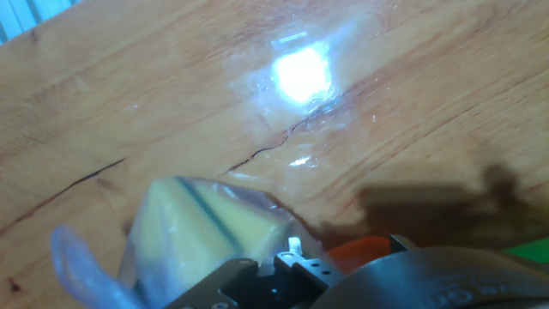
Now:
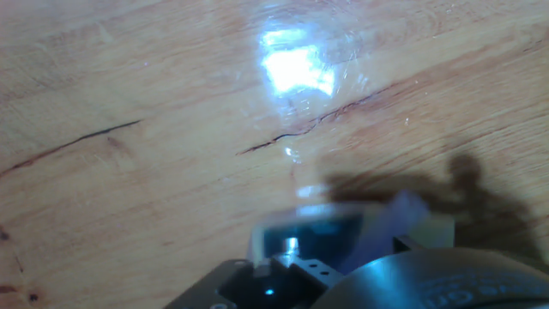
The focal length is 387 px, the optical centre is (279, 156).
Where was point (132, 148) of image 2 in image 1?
[121, 185]
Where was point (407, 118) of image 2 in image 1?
[374, 115]
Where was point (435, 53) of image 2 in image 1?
[389, 49]
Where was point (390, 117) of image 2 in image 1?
[358, 116]
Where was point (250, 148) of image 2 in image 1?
[231, 168]
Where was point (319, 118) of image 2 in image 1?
[291, 129]
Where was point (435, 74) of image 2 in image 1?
[393, 68]
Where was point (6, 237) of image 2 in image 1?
[17, 288]
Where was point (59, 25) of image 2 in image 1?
[40, 82]
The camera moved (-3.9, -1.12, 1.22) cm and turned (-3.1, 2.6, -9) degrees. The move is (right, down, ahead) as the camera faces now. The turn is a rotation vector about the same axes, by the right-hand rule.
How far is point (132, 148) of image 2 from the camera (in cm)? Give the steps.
In image 1: (121, 185)
Lens distortion: small
Corrected for the turn = (121, 185) rotated by (3.1, -2.6, 9) degrees = (99, 138)
Parallax in x = 99 - 132 = -33 px
Pixels from centre = 99 - 279 = -180 px
Depth = (focal length * move right - pixels from centre * move ahead) / parallax = (387 * (-3.9) - (-180) * 1.22) / (-33) = (-1509.3 - (-219.6)) / (-33) = -1289.7 / (-33) = 39.1 cm
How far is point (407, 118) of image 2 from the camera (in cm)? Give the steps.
In image 1: (374, 115)
Lens distortion: small
Corrected for the turn = (374, 115) rotated by (3.1, -2.6, 9) degrees = (363, 108)
Parallax in x = 363 - 407 = -44 px
Pixels from centre = 363 - 279 = 84 px
Depth = (focal length * move right - pixels from centre * move ahead) / parallax = (387 * (-3.9) - 84 * 1.22) / (-44) = (-1509.3 - 102.48) / (-44) = -1611.78 / (-44) = 36.6 cm
